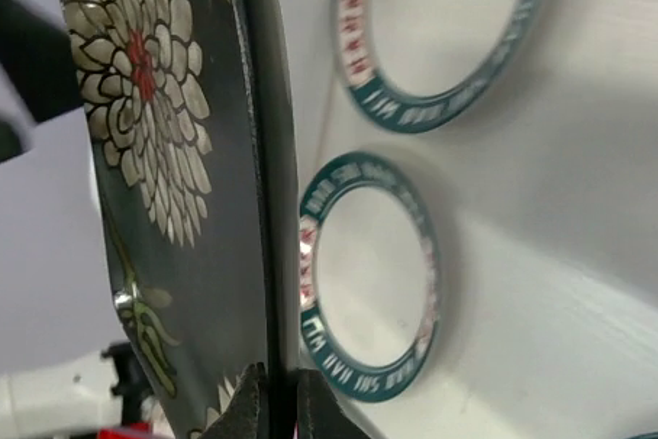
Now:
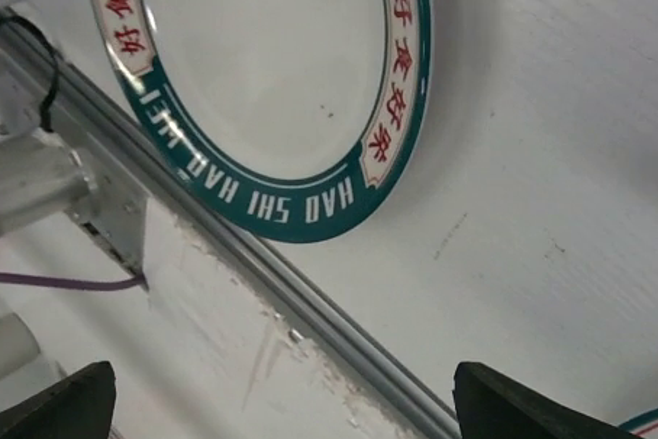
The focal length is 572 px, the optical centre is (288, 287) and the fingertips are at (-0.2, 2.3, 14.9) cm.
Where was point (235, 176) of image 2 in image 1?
[351, 366]
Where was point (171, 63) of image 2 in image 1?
[325, 303]
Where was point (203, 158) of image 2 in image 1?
[334, 357]
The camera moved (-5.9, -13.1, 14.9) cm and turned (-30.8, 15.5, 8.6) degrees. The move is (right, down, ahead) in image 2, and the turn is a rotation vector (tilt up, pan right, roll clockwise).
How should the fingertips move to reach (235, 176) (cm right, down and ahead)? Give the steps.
Match in image 1: (351, 366)
Lens distortion: small
Without the rotation = (351, 366) rotated by (30.8, -15.5, -8.6) degrees = (177, 45)
Shift in y = 45 - 176 = -131 px
Pixels from centre = 45 - 287 = -242 px
Depth = (focal length * move down - pixels from centre * move ahead) / shift = (572 * (-13.1) - (-242) * 14.9) / (-131) = (-7493.2 - (-3605.8)) / (-131) = -3887.4 / (-131) = 29.7 cm
Right of the camera = (x - centre x) * depth / focal length = (235 - 288) * 29.7 / 572 = -2.8 cm
Down from the camera = (y - centre y) * depth / focal length = (176 - 287) * 29.7 / 572 = -5.8 cm
Offset = (right, down, depth) - fingertips = (-2.8, -5.8, 29.7) - (-0.2, 2.3, 14.9) = (-2.6, -8.1, 14.8) cm
Between the fingers? no
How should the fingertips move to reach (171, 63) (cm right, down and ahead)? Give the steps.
Match in image 1: (325, 303)
Lens distortion: small
Without the rotation = (325, 303) rotated by (30.8, -15.5, -8.6) degrees = (135, -31)
Shift in y = -31 - 63 = -94 px
Pixels from centre = -31 - 287 = -318 px
Depth = (focal length * move down - pixels from centre * move ahead) / shift = (572 * (-13.1) - (-318) * 14.9) / (-94) = (-7493.2 - (-4738.2)) / (-94) = -2755 / (-94) = 29.3 cm
Right of the camera = (x - centre x) * depth / focal length = (171 - 288) * 29.3 / 572 = -6.0 cm
Down from the camera = (y - centre y) * depth / focal length = (63 - 287) * 29.3 / 572 = -11.5 cm
Offset = (right, down, depth) - fingertips = (-6.0, -11.5, 29.3) - (-0.2, 2.3, 14.9) = (-5.8, -13.8, 14.4) cm
Between the fingers? no
